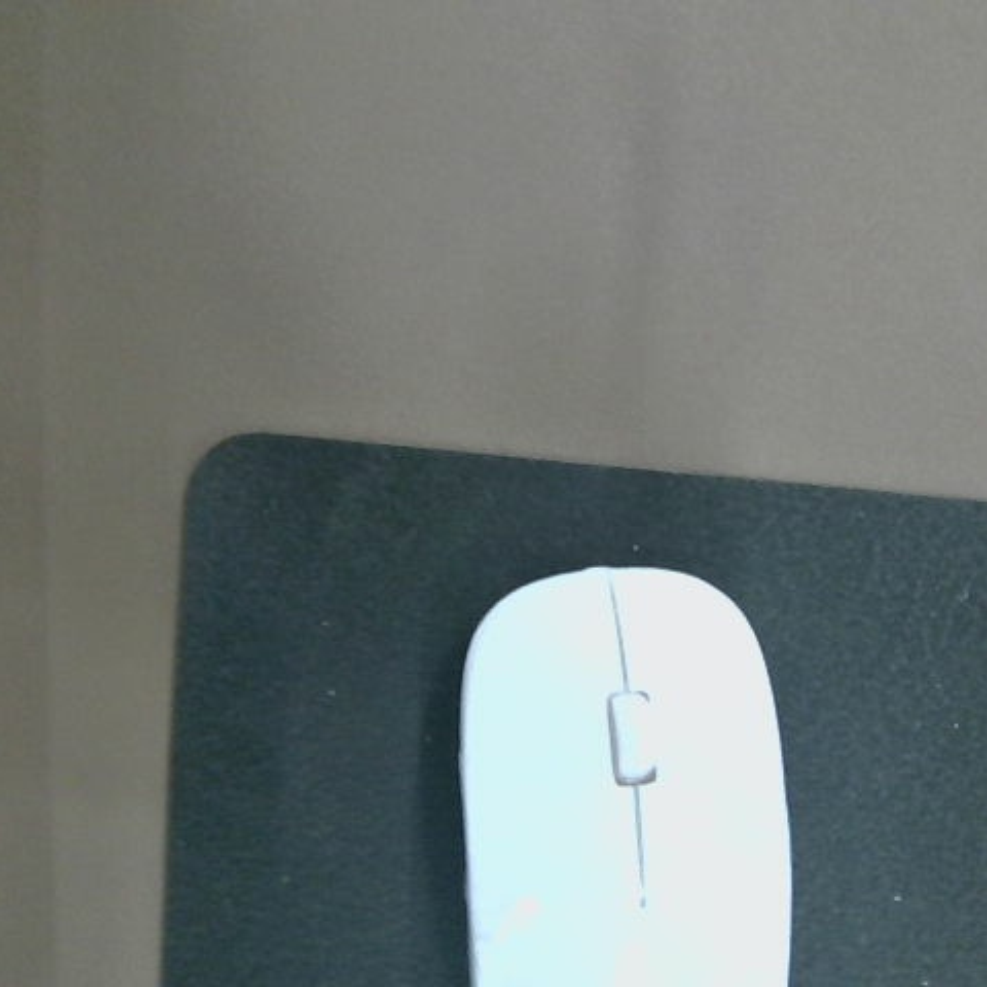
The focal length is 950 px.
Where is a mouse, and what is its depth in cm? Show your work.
Position in the image: (630, 837)
Edge pixels: (461, 777), (782, 777)
Span in the image = 782 - 461 = 321 px
Physical span ~ 5.3 cm
Depth = focal length * physical span / span in the image = 950 * 5.3 / 321 = 15.7 cm
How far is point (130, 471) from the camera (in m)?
0.159
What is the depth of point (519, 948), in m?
0.150
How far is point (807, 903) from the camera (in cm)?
20.0
